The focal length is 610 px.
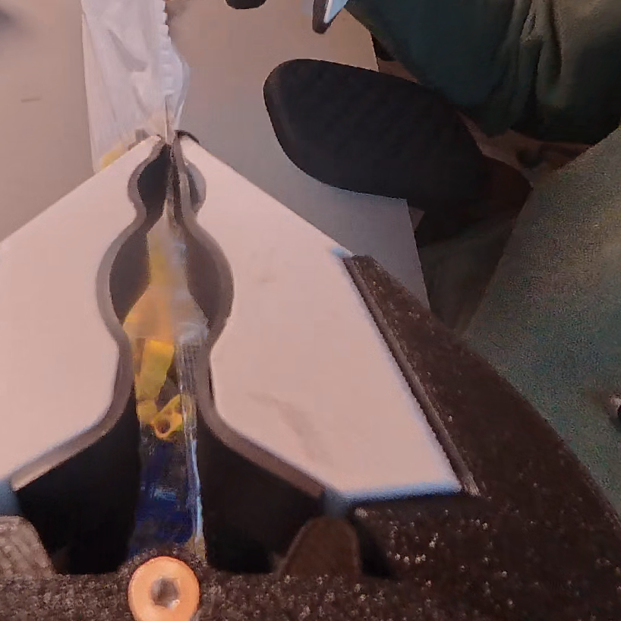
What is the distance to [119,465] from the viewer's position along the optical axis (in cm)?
7.2

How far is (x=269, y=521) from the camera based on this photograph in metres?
0.08

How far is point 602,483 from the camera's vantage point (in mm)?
303

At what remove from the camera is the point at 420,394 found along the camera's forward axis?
82 millimetres

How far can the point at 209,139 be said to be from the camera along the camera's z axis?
0.39 m

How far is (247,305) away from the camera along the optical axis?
8.9 centimetres

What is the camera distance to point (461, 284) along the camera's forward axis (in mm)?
404

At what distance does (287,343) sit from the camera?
8.5 cm

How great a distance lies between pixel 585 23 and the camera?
0.44 m

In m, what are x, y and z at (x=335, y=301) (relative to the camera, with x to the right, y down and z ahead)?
(0.002, -0.002, 0.093)

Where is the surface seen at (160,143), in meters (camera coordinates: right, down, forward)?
(-0.032, -0.035, 0.121)
